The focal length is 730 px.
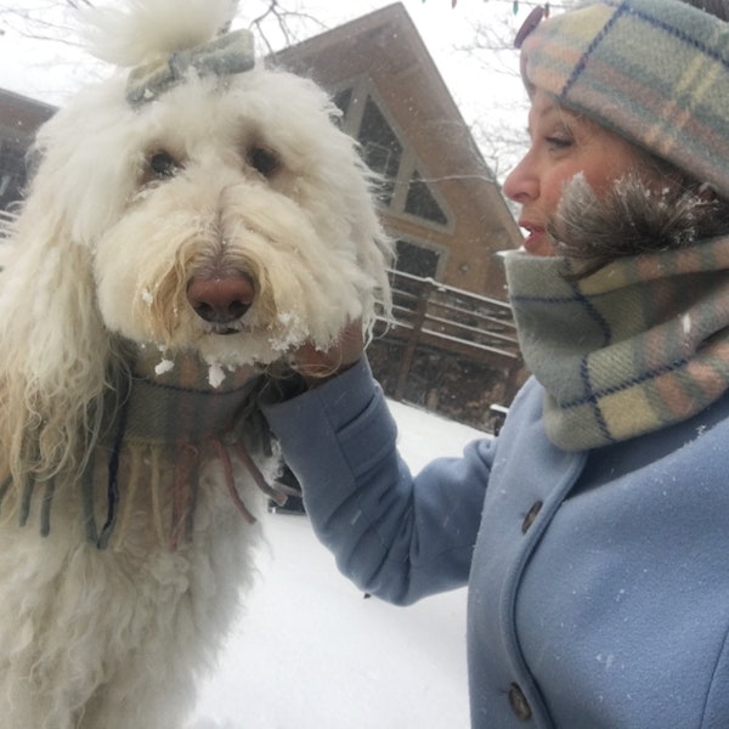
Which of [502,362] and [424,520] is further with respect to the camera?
[502,362]

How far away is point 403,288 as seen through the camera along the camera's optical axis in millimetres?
8945

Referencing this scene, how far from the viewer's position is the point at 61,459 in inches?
52.0

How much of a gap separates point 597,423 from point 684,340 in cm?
17

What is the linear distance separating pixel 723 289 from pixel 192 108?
91cm

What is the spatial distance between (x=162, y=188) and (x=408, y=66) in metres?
11.7

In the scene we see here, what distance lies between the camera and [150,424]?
1.37m

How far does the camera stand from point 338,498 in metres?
1.51

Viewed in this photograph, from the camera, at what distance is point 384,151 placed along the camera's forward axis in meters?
12.3

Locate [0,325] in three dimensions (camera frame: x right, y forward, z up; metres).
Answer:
(-0.68, 1.36, 0.07)

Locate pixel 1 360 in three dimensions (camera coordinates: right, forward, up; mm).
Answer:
(-674, 1358, 8)

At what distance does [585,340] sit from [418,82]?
1190cm

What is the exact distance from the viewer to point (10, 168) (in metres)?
9.93

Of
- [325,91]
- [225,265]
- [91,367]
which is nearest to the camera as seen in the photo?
[225,265]

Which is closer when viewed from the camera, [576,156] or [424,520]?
[576,156]

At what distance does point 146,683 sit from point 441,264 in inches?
454

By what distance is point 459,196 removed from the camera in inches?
499

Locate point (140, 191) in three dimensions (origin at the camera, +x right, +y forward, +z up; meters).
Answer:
(-0.40, 1.29, 0.31)

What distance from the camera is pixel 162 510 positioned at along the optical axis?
4.63ft

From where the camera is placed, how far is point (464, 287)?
41.0 ft

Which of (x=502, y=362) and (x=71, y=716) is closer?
(x=71, y=716)

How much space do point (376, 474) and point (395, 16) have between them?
37.5 feet

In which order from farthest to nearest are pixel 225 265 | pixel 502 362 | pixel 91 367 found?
pixel 502 362 > pixel 91 367 > pixel 225 265
